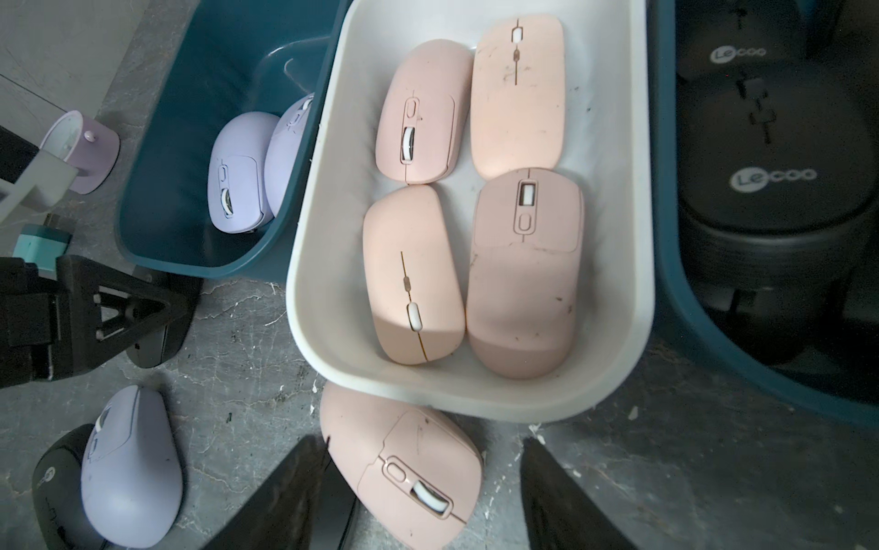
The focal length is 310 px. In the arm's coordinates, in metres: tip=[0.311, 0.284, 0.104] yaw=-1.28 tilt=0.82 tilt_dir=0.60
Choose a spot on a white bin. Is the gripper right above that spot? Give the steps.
White bin: pixel (605, 281)
Where the gripper would land: (474, 417)
Offset right in the image ≈ 0.069 m
Offset up in the image ≈ 0.059 m
Image right, in the arm's axes = (cos(yaw), sin(yaw)) = (cos(-1.28), sin(-1.28)) = (0.287, -0.958)
Image up, in the arm's axes = (-sin(yaw), cos(yaw)) = (0.958, 0.287)
Move = offset right * image right + offset up * image up = 0.069 * (0.287, -0.958) + 0.059 * (0.958, 0.287) = (0.076, -0.049) m
New position = tip + move = (0.311, 0.284) + (0.076, -0.049) = (0.387, 0.235) m
Distance to move = sqrt(0.076^2 + (-0.049)^2) = 0.090 m
Lined up (within 0.02 m)? 0.090 >= 0.02, so no
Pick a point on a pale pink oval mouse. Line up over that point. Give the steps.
Pale pink oval mouse: pixel (526, 249)
Where the gripper would land: (474, 417)
Offset right in the image ≈ 0.036 m
Offset up in the image ≈ 0.078 m
Image right, in the arm's axes = (cos(yaw), sin(yaw)) = (cos(-1.28), sin(-1.28)) = (0.287, -0.958)
Image up, in the arm's axes = (-sin(yaw), cos(yaw)) = (0.958, 0.287)
Move = offset right * image right + offset up * image up = 0.036 * (0.287, -0.958) + 0.078 * (0.958, 0.287) = (0.085, -0.012) m
New position = tip + move = (0.311, 0.284) + (0.085, -0.012) = (0.396, 0.272) m
Distance to move = sqrt(0.085^2 + (-0.012)^2) = 0.086 m
Lined up before moving (within 0.02 m)? 0.086 >= 0.02, so no
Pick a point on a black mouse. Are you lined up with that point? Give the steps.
Black mouse: pixel (62, 530)
Where the gripper would land: (474, 417)
Offset right in the image ≈ -0.306 m
Offset up in the image ≈ -0.083 m
Image right, in the arm's axes = (cos(yaw), sin(yaw)) = (cos(-1.28), sin(-1.28)) = (0.287, -0.958)
Image up, in the arm's axes = (-sin(yaw), cos(yaw)) = (0.958, 0.287)
Move = offset right * image right + offset up * image up = -0.306 * (0.287, -0.958) + (-0.083) * (0.958, 0.287) = (-0.167, 0.269) m
New position = tip + move = (0.311, 0.284) + (-0.167, 0.269) = (0.144, 0.553) m
Distance to move = sqrt((-0.167)^2 + 0.269^2) = 0.317 m
Lined up (within 0.02 m)? 0.317 >= 0.02, so no
